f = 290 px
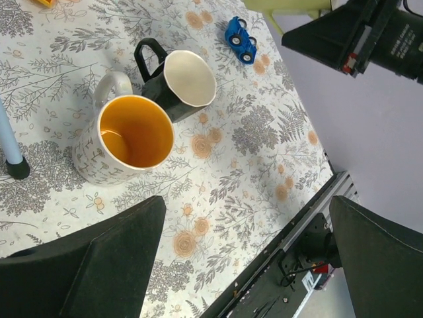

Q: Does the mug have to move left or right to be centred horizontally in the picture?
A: Right.
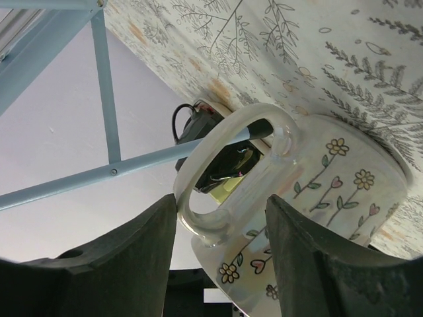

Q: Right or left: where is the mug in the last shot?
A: Right.
